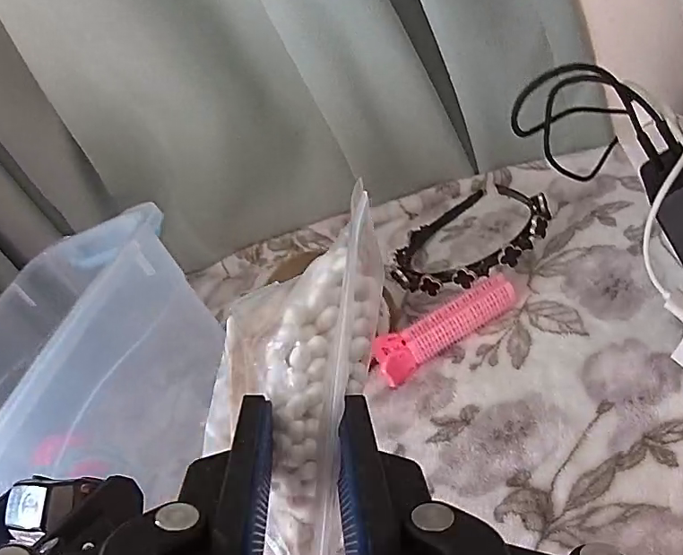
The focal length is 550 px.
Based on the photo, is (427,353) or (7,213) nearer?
(427,353)

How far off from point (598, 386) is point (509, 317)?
8.9cm

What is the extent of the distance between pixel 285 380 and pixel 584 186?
1.263 ft

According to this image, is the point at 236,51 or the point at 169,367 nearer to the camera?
the point at 169,367

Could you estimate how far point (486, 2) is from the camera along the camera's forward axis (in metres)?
0.37

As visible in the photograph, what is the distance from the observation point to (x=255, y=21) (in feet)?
1.42

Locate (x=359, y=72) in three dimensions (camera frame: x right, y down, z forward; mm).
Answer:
(16, -163, 419)

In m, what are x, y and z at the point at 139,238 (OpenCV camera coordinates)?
(-0.135, -0.026, 0.352)

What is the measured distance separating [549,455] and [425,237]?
0.24 meters

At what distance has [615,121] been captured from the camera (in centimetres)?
43.8

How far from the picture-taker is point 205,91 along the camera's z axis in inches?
18.36

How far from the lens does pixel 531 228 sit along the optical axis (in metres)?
0.38

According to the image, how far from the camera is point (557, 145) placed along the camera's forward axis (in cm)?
45.9

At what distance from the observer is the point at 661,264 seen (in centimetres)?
32.5

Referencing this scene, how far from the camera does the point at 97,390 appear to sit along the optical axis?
1.042ft

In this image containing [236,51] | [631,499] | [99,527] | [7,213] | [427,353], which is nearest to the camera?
[99,527]

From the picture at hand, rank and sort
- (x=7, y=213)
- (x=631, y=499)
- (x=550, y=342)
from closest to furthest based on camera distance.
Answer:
(x=631, y=499) → (x=550, y=342) → (x=7, y=213)

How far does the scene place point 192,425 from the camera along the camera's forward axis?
1.275ft

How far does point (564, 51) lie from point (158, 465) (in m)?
0.44

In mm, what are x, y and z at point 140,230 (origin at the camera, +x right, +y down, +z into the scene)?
(-135, -31, 353)

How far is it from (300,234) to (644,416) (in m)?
0.39

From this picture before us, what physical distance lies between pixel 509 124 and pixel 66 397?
0.40 meters

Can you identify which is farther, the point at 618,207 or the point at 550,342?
the point at 618,207
